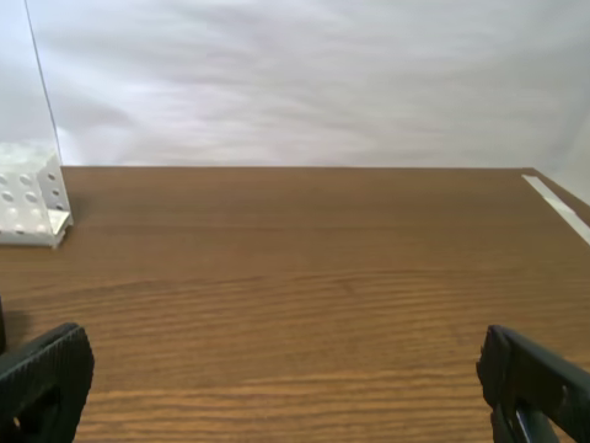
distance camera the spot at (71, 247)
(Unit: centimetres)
Close to 42.4 cm.
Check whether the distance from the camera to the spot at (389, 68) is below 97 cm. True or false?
True
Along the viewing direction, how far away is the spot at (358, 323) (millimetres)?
I'd estimate 371 mm.
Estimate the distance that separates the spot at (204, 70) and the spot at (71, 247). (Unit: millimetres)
About 285 mm apart.
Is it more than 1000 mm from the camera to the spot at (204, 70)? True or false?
False
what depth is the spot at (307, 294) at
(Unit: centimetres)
Around 39.7 cm.
